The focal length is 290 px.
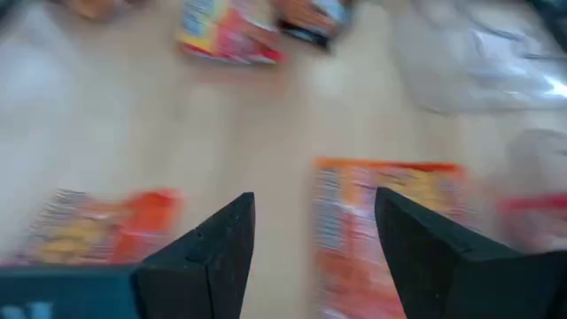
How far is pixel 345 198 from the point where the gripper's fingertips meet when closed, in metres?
0.107

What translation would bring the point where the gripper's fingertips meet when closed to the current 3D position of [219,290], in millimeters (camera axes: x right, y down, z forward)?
(-26, 12, -43)

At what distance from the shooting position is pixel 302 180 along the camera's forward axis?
0.257m

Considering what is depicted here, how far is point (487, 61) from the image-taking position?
1.217 ft

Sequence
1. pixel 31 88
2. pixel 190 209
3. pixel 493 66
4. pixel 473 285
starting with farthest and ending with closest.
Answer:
pixel 493 66, pixel 31 88, pixel 190 209, pixel 473 285

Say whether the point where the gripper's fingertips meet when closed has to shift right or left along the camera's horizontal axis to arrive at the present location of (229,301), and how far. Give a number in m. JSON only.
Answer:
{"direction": "left", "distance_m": 0.025}

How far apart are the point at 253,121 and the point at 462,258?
0.243 meters

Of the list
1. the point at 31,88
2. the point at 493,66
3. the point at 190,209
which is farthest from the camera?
the point at 493,66

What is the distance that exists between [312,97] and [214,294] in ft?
0.884

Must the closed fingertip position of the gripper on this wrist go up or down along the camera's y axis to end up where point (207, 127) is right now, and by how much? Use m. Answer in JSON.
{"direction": "up", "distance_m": 0.051}

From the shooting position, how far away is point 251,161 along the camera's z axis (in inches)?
10.30

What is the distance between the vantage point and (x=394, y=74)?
0.342m

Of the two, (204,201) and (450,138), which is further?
(450,138)

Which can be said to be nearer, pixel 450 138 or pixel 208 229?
pixel 208 229

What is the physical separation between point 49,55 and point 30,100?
65mm

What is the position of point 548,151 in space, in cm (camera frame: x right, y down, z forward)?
(28.2, -1.0, 30.3)

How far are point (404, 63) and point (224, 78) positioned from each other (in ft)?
0.720

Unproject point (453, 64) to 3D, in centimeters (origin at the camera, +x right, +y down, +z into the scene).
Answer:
(21.4, -12.2, 36.2)

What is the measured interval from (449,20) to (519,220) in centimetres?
30.0

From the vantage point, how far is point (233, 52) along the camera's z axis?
318mm

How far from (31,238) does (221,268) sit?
0.219 m

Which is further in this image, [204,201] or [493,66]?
[493,66]

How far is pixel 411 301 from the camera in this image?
0.079 m

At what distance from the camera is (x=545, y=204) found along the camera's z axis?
26.9 cm

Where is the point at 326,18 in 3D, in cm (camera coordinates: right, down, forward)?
(5.0, -16.8, 33.8)

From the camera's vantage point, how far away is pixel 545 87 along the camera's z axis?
1.163 feet

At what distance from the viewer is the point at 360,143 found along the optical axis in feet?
0.936
